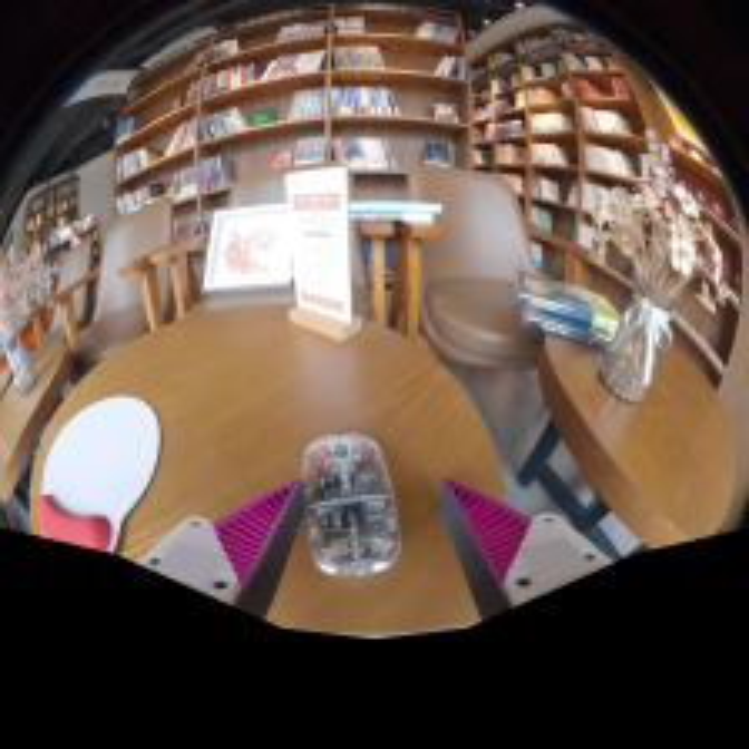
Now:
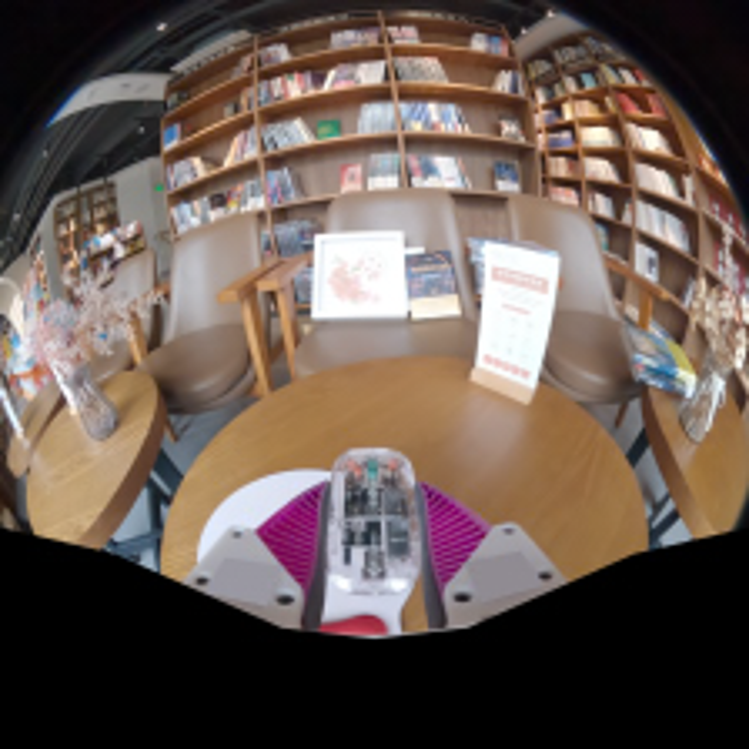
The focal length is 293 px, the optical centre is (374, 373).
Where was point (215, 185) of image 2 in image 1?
[157, 175]
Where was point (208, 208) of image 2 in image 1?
[148, 198]
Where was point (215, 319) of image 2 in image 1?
[133, 298]
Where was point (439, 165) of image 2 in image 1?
[366, 148]
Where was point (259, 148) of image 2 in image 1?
[196, 138]
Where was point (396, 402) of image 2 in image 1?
[208, 343]
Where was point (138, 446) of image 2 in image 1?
[42, 394]
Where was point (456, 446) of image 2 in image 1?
[237, 378]
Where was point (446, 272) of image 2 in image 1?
hidden
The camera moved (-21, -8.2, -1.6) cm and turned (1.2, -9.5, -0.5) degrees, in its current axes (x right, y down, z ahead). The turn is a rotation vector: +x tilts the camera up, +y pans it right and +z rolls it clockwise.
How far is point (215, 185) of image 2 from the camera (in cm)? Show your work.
Same point in image 1: (157, 175)
Lens distortion: too large to triangulate
Depth by eye ≈ 165.3 cm
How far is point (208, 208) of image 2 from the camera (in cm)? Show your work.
Same point in image 1: (148, 198)
Lens distortion: too large to triangulate
Depth by eye ≈ 161.3 cm
